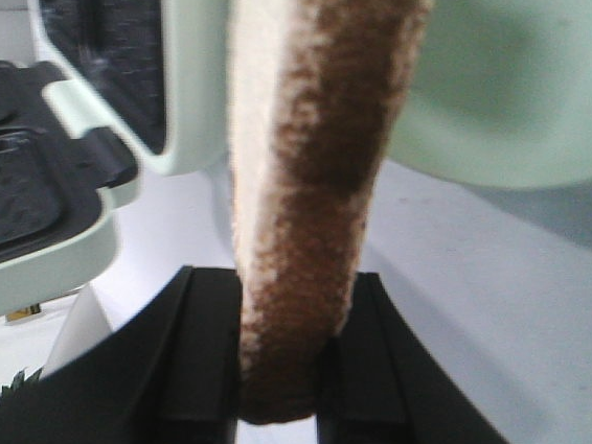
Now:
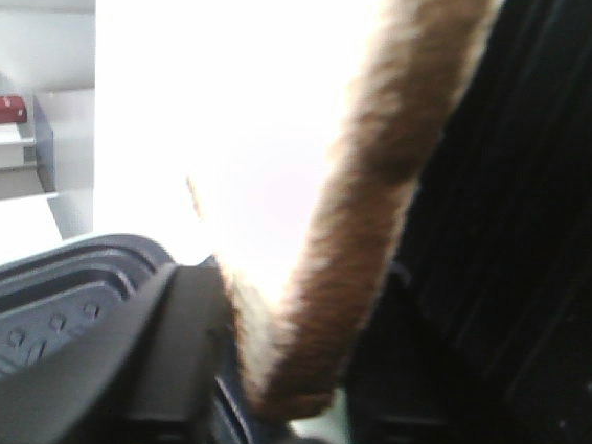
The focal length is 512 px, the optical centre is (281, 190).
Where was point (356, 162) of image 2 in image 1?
moved
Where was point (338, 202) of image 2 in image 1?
moved
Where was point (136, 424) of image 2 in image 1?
on the gripper
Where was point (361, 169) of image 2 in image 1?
moved
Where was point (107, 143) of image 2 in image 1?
hidden
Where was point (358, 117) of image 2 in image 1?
moved
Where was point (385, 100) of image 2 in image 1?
moved
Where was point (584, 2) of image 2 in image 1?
out of view
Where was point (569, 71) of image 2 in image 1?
out of view
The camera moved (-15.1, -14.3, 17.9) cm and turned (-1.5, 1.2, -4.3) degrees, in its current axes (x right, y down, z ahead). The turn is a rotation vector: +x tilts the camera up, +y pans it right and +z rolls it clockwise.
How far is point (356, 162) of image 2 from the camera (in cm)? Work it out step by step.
Match in image 1: it moved, so can't triangulate
Estimated depth ≈ 6.5 cm
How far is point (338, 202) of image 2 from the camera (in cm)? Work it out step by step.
Match in image 1: it moved, so can't triangulate
Estimated depth ≈ 6.8 cm
